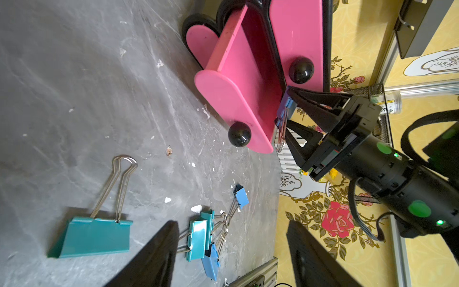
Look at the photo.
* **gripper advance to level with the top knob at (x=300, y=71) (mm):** 153
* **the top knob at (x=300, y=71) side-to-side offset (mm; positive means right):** +88
